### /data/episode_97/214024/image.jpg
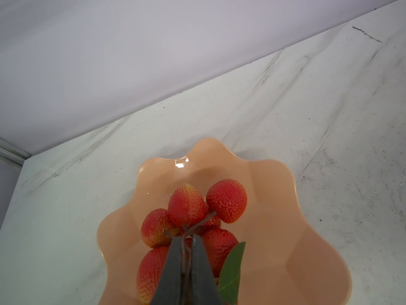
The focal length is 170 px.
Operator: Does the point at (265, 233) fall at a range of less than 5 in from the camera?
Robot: no
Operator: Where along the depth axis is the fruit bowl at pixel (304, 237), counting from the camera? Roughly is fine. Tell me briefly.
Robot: Approximately 7 in.
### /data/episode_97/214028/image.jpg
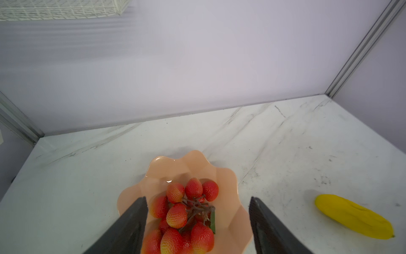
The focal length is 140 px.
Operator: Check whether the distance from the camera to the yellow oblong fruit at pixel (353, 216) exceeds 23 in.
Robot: no
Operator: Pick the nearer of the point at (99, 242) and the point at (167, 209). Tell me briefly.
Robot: The point at (99, 242), I think.
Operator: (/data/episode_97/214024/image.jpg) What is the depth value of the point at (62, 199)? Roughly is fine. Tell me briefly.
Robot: Looks like 13 in.
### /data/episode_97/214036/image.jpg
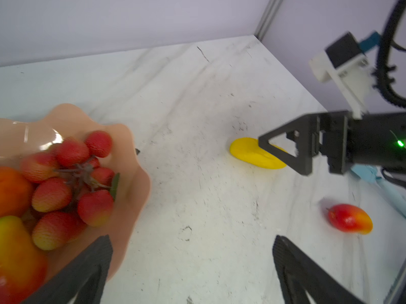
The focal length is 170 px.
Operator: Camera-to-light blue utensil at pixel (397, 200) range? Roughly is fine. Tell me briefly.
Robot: I'd estimate 17 in.
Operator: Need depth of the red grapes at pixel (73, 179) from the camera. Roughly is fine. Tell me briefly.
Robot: Around 8 in.
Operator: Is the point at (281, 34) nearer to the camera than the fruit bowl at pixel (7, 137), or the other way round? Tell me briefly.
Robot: The fruit bowl at pixel (7, 137) is the nearer one.
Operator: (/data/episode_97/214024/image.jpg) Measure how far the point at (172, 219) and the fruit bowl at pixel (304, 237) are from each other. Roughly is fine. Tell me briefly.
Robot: The distance is about 5 in.
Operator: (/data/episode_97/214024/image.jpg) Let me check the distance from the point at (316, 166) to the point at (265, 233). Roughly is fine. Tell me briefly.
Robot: Close to 5 in.
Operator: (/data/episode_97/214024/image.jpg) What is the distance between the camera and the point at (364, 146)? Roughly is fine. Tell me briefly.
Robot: Its depth is about 10 in.
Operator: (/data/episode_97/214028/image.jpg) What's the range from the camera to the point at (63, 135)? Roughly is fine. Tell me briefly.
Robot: The point at (63, 135) sits about 18 in away.
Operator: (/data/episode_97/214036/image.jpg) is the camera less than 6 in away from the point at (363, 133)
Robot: no
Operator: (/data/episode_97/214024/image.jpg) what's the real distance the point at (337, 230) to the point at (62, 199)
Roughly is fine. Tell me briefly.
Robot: ~18 in
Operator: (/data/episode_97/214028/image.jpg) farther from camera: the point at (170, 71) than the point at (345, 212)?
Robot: yes
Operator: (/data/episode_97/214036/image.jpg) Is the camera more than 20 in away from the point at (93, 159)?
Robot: no
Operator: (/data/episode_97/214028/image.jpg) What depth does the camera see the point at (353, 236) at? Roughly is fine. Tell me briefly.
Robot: 12 in from the camera.
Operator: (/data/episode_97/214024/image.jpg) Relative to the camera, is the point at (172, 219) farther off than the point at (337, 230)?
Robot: no
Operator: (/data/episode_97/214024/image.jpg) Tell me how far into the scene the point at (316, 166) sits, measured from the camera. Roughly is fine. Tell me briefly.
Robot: About 10 in from the camera.
